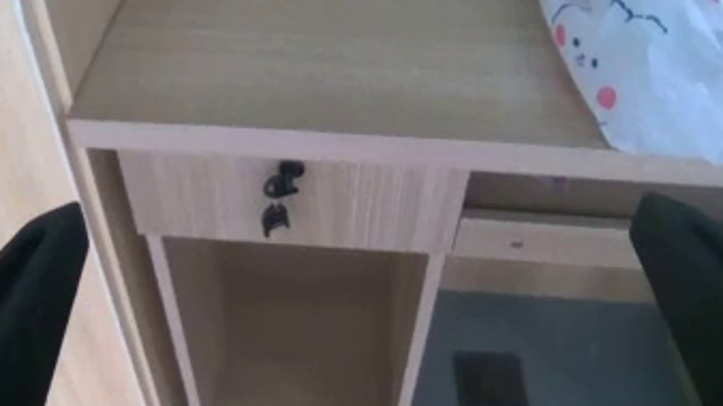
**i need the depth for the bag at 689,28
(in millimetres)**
447 millimetres.

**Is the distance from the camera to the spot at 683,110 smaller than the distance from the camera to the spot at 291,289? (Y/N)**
Y.

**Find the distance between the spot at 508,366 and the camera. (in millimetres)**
1095 millimetres.

